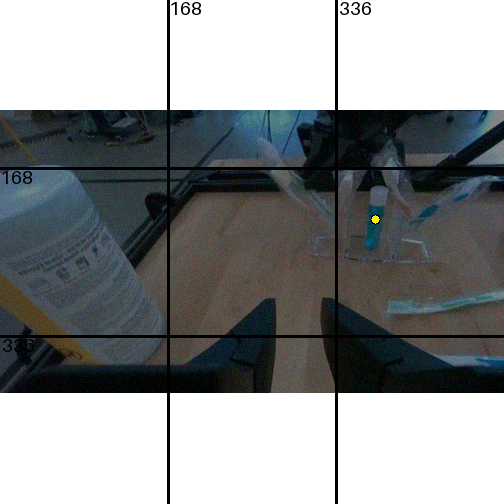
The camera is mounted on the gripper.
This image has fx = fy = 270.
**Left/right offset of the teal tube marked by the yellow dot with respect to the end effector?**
right 13.7 cm

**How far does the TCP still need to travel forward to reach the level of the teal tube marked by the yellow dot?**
28.7 cm

